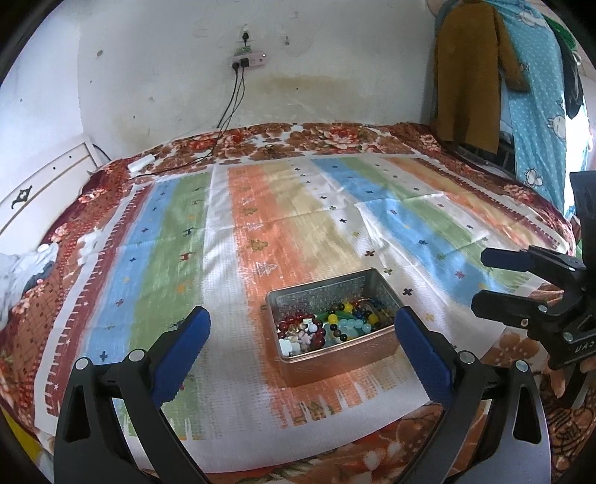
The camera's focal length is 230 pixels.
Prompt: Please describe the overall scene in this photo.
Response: A rectangular container of colourful beads rests on a striped cloth, which is spread over a larger floral-patterned fabric. The dark jaws of a gripper with blue pads extend into the foreground, and part of another black device is visible on the right. Behind them are a pale, stained wall with a plugged-in power outlet and some hanging clothes or fabric.

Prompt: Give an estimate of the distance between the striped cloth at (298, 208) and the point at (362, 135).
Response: 0.762 metres

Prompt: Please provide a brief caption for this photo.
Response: Gripper facing a container of colourful beads

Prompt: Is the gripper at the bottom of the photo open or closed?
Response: The gripper is open.

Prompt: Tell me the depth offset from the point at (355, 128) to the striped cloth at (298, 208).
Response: -0.552 metres

